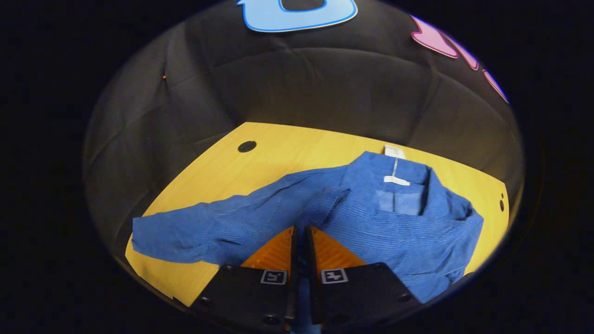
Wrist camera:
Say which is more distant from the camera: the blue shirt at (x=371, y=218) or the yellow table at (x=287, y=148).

yellow table

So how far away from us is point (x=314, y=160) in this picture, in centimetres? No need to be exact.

32

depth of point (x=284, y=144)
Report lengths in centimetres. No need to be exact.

37

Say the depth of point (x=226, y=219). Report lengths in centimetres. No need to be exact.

20

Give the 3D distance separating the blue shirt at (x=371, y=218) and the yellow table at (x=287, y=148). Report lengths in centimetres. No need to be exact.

26

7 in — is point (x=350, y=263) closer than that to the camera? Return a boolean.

true

